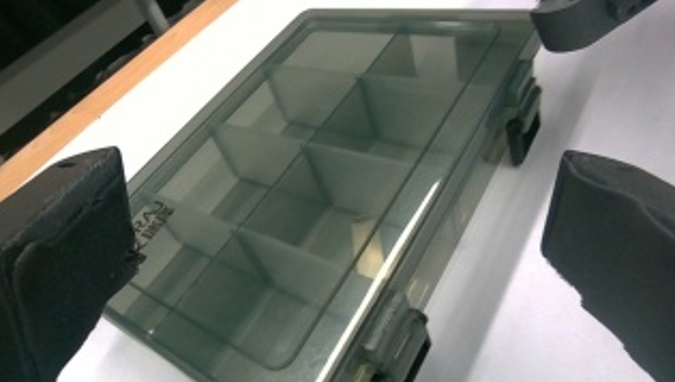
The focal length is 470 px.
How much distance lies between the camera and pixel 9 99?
4.651 ft

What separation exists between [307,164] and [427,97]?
0.060m

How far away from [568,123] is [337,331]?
15.8 cm

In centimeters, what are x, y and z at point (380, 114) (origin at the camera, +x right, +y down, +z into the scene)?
(2.0, -3.7, 22.8)

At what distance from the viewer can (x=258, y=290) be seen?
15.0 centimetres

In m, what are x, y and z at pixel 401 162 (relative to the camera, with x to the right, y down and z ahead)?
(0.023, -0.010, 0.170)

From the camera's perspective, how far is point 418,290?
0.168 meters

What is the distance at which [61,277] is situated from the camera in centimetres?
7.0

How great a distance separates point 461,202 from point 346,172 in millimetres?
47

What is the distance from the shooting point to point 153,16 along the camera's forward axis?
1.708 meters

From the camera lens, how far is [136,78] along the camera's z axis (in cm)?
43.6

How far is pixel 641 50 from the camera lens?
0.243 metres

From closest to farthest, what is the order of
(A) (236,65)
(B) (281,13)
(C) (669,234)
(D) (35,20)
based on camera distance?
(C) (669,234), (A) (236,65), (B) (281,13), (D) (35,20)

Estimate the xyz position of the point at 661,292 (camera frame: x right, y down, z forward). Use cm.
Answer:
(4.9, 1.5, 7.3)

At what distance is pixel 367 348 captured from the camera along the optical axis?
0.132m

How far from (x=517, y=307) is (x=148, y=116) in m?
0.282

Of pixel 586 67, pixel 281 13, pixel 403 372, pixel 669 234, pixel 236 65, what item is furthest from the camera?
pixel 281 13

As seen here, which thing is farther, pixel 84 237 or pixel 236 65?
pixel 236 65

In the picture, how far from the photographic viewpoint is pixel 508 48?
0.649ft

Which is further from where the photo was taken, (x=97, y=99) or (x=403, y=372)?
(x=97, y=99)

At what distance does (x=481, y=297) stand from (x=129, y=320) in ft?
0.414

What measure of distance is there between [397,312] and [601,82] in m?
0.172

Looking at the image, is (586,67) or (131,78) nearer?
(586,67)
